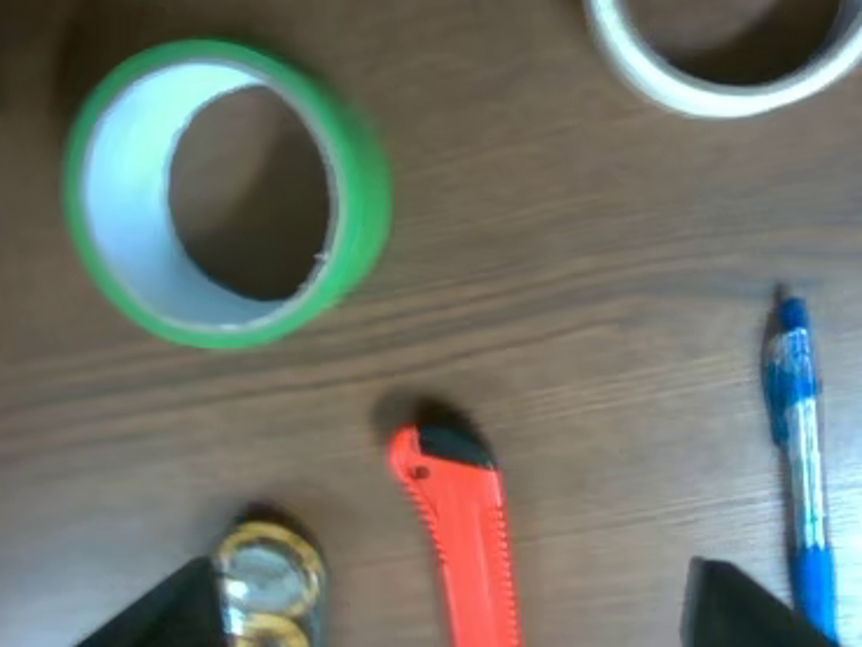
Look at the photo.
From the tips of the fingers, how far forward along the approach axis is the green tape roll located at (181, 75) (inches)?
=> 6
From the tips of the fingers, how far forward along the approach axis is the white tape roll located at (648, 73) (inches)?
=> 6
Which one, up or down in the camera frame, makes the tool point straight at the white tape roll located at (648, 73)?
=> up
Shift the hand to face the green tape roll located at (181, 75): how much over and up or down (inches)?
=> left 3, up 2
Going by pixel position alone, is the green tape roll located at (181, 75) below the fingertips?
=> no
